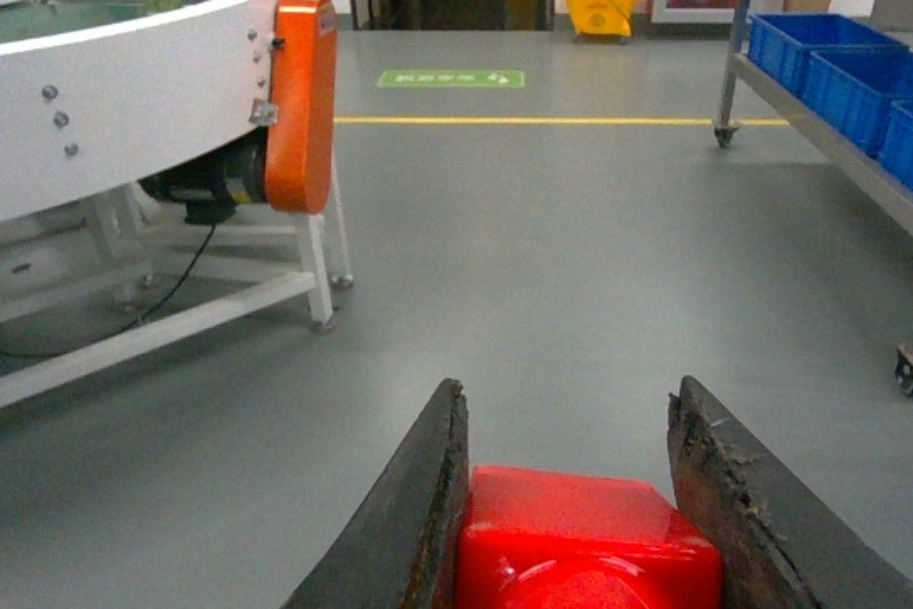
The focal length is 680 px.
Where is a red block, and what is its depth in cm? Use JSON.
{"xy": [585, 567], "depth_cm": 7.4}
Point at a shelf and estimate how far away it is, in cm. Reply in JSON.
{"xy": [878, 189], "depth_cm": 164.7}
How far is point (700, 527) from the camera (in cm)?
8.7
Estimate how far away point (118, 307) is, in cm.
180.7
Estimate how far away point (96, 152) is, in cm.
105.7
